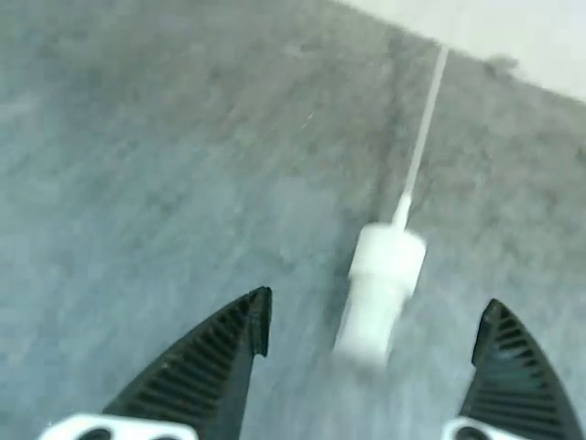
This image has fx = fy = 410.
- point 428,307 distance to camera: 0.143m
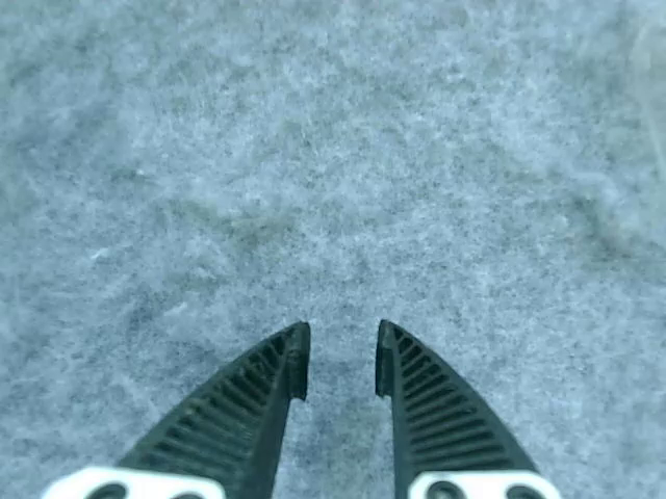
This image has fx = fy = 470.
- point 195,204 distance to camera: 0.142m
